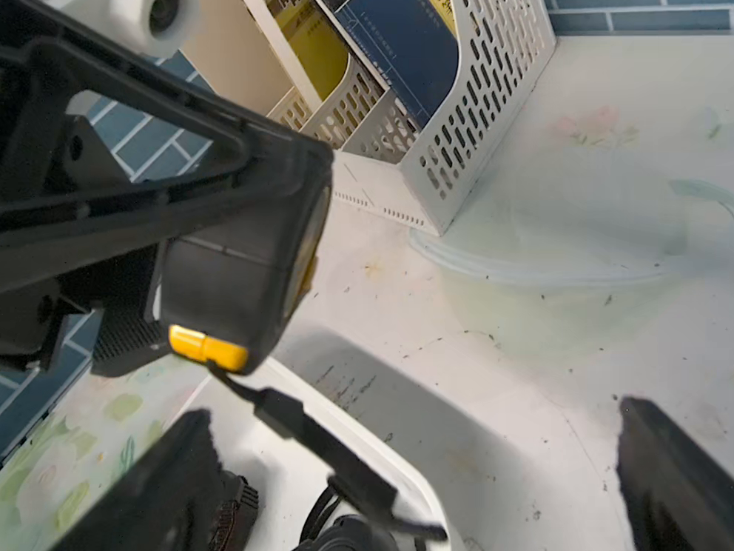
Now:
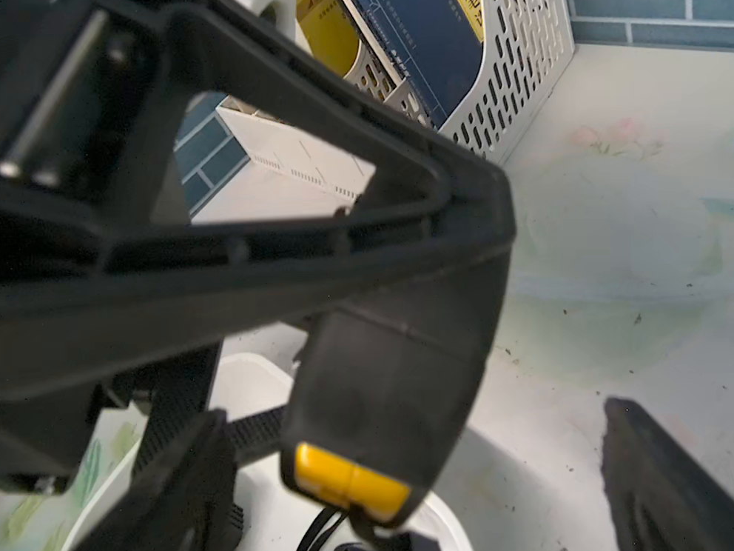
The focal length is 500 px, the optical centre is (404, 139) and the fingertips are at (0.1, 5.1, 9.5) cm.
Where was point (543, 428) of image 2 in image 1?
[521, 405]
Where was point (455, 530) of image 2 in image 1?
[426, 492]
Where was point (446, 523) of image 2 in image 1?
[417, 486]
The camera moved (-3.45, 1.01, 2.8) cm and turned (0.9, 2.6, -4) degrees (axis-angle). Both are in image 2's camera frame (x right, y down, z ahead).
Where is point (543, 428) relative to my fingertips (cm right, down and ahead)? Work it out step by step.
In image 1: (521, 405)
Lens distortion: small
Without the rotation = (521, 405) rotated by (-0.9, -2.6, 4) degrees = (479, 420)
Disparity in x = 479 - 543 = -64 px
Pixels from centre = 479 - 404 = 75 px
Depth = (focal length * move right - pixels from centre * move ahead) / disparity = (500 * (-3.45) - 75 * 2.8) / (-64) = (-1725 - 210) / (-64) = -1935 / (-64) = 30.2 cm
Right of the camera: about 8.4 cm
Down from the camera: about 16.2 cm
From the fingertips = (right, down, depth) - fingertips = (8.4, 16.2, 30.2) - (0.1, 5.1, 9.5) = (8.3, 11.1, 20.7) cm
Between the fingers? no
